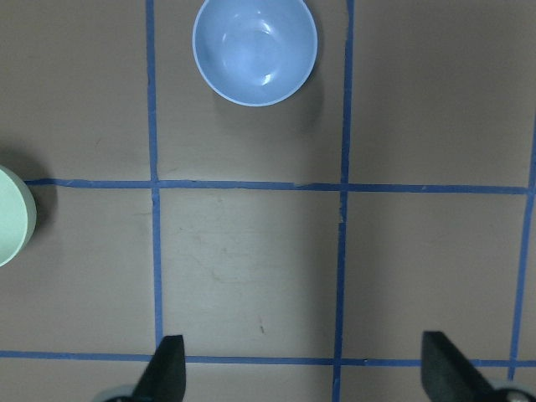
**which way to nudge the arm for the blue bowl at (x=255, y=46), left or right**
Left.

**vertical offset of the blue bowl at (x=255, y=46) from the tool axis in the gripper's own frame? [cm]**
Up 20.9cm.

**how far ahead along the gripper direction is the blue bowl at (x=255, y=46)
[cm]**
33.4cm.

